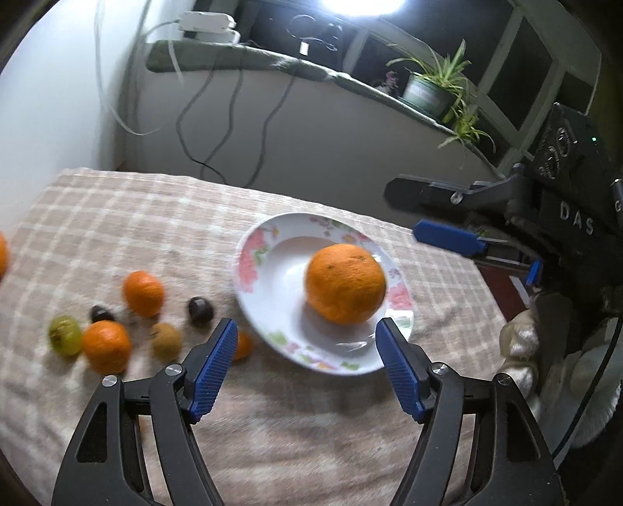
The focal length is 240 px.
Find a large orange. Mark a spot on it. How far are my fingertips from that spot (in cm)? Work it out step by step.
Where the fingertips would meet: pixel (306, 321), depth: about 13.1 cm
Large orange: pixel (345, 283), depth: about 18.0 cm
Forward = object depth - fingertip depth = 18.0 - 13.1 = 4.9 cm
Right of the fingertips: about 3.0 cm
Down from the fingertips: about -1.6 cm
Distance = sqrt(forward^2 + right^2 + down^2) = sqrt(4.9^2 + 3.0^2 + (-1.6)^2) = 6.0 cm
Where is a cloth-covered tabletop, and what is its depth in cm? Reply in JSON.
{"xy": [117, 218], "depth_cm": 20.5}
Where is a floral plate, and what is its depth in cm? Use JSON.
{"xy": [249, 269], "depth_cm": 19.9}
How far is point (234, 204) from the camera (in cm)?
29.0
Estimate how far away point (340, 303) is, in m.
0.180
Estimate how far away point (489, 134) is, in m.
1.240
